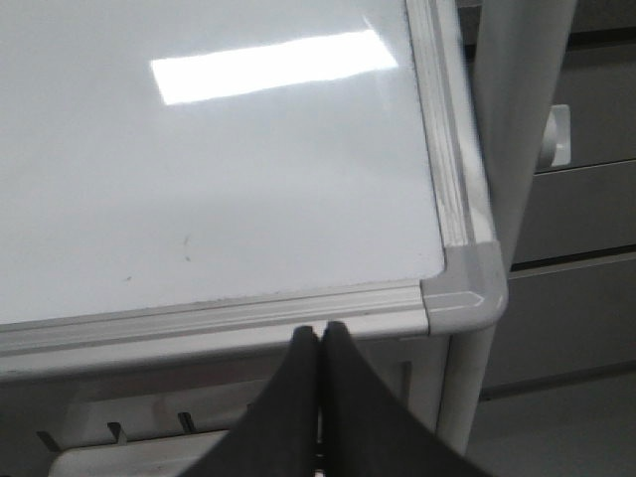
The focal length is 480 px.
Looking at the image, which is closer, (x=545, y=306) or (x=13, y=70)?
(x=13, y=70)

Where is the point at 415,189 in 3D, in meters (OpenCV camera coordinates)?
(0.037, -0.016, 0.194)

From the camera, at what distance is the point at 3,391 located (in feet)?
0.576

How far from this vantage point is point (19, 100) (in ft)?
0.636

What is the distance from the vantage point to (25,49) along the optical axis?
0.647ft

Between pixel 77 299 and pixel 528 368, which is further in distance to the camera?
pixel 528 368

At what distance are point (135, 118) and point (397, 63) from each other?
0.110m

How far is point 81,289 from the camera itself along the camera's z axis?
18.1 centimetres

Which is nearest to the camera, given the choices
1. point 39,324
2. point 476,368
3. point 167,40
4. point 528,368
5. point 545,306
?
point 39,324

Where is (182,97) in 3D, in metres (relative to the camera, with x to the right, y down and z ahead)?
(-0.057, -0.053, 0.198)

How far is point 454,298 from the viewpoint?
0.600 feet

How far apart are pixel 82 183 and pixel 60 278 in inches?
1.46

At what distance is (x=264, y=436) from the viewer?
0.231 feet

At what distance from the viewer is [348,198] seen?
0.631 feet

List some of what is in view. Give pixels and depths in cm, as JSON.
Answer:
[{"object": "white post", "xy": [507, 129], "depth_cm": 18.0}]

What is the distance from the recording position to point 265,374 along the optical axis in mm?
205

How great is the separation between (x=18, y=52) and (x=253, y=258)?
12.7 centimetres

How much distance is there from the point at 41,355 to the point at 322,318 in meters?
0.100
